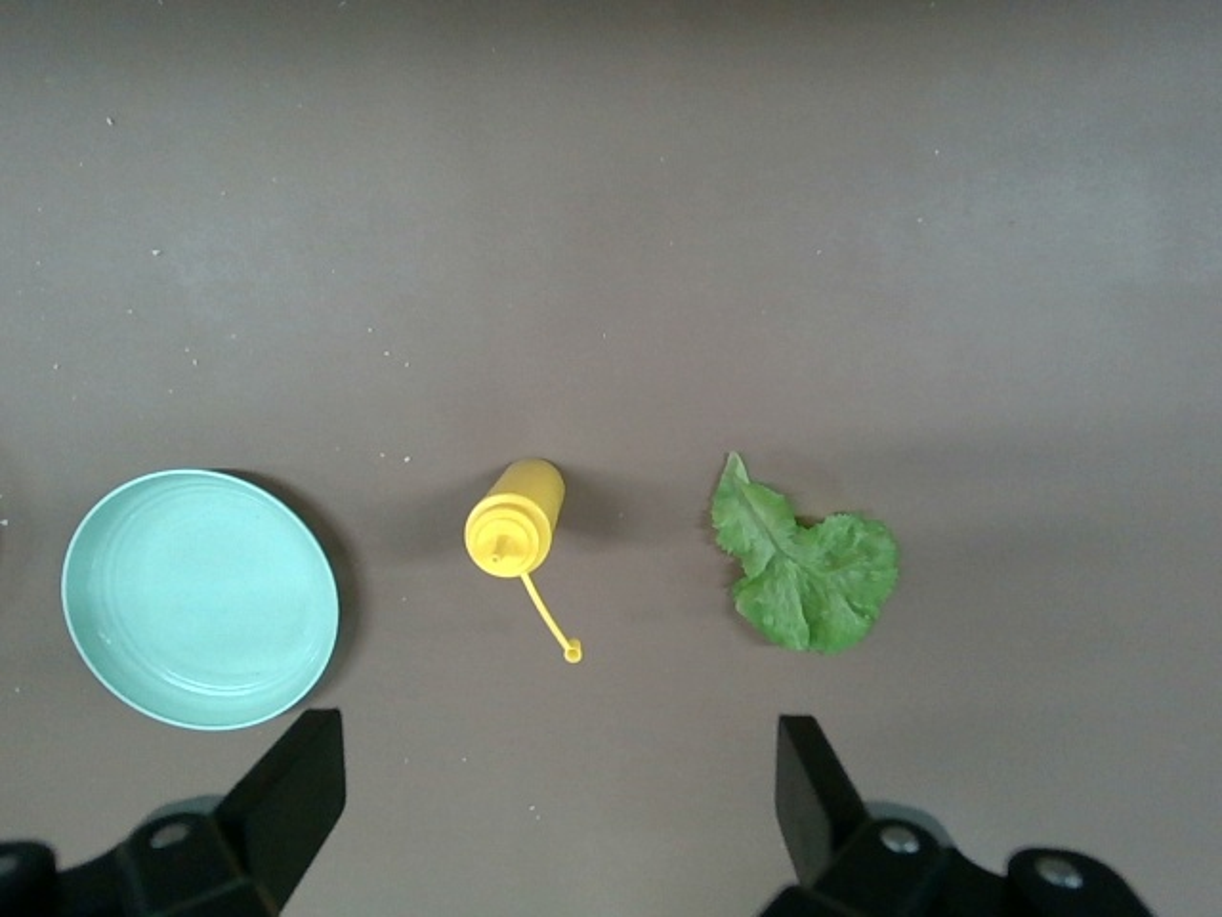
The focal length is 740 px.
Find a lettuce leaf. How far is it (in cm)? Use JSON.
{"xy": [812, 591], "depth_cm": 54.9}
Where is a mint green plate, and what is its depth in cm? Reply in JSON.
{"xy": [201, 600], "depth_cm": 55.1}
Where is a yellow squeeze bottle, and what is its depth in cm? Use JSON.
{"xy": [510, 524], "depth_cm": 39.7}
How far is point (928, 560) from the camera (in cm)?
55.4
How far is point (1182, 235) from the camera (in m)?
0.514
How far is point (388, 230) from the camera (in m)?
0.509
